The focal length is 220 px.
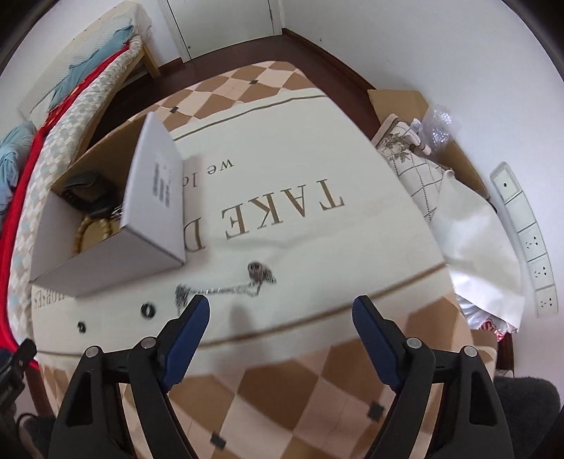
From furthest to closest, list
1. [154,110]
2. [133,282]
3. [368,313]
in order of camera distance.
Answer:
[154,110] → [133,282] → [368,313]

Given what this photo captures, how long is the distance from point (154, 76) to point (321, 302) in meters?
2.23

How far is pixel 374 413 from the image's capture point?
4.25 inches

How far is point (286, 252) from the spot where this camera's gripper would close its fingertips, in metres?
0.04

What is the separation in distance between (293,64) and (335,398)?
61.34 inches

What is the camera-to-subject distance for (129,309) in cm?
15.4

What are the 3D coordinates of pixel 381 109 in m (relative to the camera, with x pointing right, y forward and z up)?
(0.297, 0.503, 0.382)

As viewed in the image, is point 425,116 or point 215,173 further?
point 425,116

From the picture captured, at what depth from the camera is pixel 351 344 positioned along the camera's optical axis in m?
0.13

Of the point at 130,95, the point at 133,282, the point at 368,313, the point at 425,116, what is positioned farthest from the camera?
the point at 130,95

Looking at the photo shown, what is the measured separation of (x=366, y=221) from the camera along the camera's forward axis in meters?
0.16

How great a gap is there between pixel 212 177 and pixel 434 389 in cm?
26.5

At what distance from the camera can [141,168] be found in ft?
0.39

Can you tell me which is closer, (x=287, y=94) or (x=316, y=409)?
(x=316, y=409)

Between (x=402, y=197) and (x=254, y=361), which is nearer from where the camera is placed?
(x=254, y=361)

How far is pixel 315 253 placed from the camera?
0.15 metres

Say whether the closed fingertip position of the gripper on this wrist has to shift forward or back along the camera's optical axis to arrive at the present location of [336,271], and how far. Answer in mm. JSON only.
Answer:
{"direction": "forward", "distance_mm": 20}

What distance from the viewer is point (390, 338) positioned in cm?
7.3

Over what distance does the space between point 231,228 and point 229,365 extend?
104 millimetres

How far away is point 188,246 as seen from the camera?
16.8 cm

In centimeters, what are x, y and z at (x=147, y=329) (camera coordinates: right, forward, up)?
(-11.1, 14.6, -7.5)

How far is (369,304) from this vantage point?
0.10 meters

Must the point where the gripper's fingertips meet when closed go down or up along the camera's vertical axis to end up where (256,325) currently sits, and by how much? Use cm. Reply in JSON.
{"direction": "down", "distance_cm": 2.2}

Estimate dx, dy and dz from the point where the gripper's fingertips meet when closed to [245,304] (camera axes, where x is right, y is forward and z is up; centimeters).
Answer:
(-2.6, 1.8, -0.9)

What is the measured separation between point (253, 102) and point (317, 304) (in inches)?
9.35

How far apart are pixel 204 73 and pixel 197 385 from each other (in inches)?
68.09

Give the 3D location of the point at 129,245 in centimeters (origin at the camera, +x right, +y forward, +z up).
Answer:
(-9.3, 11.1, -0.3)
